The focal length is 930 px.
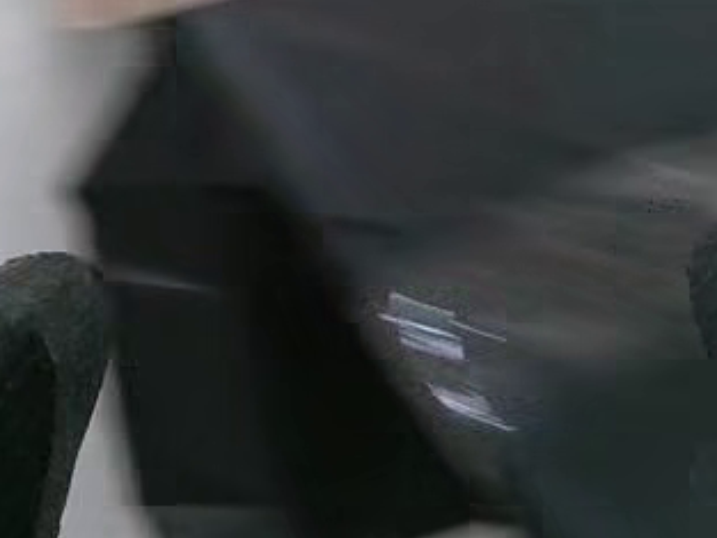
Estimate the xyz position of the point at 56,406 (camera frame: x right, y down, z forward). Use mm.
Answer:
(-28, 12, 86)

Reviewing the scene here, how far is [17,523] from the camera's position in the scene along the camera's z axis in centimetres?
7.9

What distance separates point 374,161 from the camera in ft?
0.88

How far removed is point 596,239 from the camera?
238mm

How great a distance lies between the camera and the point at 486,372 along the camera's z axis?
204mm

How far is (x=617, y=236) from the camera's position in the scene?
0.24 meters

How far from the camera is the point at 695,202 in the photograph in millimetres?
248

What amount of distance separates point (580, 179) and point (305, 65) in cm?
10.9

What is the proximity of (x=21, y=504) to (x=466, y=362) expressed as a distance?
0.14 metres

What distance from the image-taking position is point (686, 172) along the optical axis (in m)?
0.26

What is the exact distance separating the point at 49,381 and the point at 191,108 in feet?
0.84

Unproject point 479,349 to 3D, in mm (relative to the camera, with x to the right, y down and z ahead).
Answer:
(27, 17, 210)

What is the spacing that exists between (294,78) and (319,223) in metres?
0.08

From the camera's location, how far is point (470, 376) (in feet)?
0.67

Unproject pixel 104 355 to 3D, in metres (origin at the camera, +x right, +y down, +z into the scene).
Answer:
(-0.028, 0.009, 0.101)

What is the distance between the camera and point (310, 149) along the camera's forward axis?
27.6 cm
